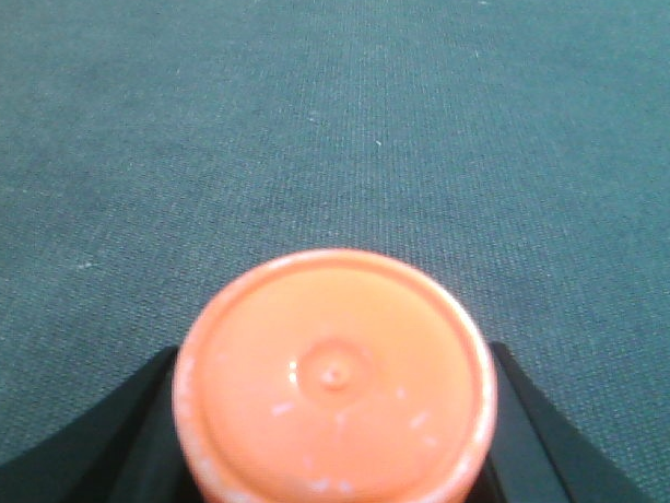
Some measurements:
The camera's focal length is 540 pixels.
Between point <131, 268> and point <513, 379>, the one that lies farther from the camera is point <131, 268>.
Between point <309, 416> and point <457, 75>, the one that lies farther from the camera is point <457, 75>.
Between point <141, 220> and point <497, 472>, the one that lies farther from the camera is point <141, 220>.
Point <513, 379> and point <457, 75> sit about twenty-two centimetres from each other.
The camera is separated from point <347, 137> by twenty-four centimetres.
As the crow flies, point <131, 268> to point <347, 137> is eleven centimetres.
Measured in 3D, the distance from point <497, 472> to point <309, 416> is three centimetres.
